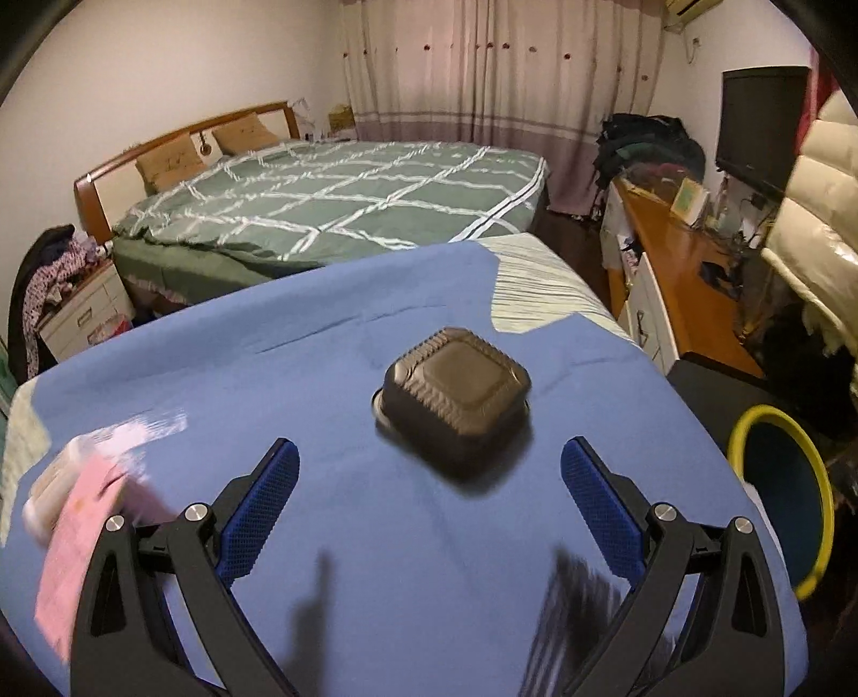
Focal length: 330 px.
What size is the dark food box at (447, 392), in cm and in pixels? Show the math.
Physical size ≈ 7.3 cm
Endpoints: (399, 358), (510, 437)
Size in pixels = √((510 − 399)² + (437 − 358)²) = 136 px
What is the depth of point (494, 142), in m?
2.35
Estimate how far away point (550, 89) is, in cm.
187.6
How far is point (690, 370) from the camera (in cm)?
48.7
